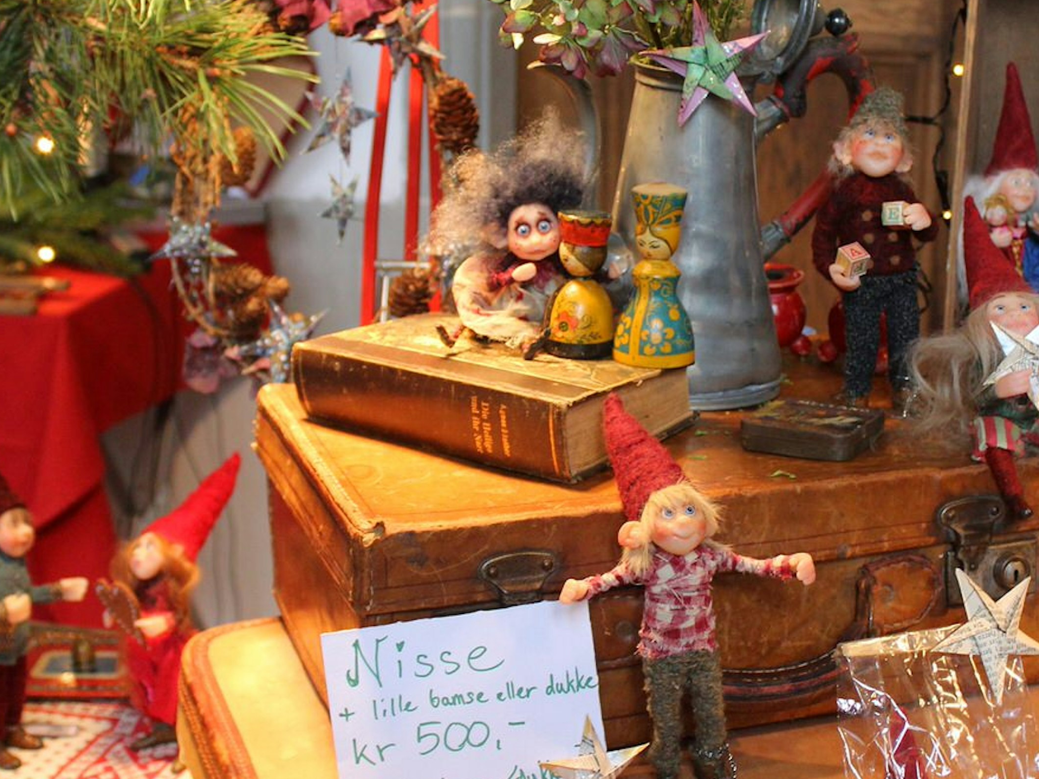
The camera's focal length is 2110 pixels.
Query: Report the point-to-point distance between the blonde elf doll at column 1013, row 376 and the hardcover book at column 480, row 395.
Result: 10.8 in
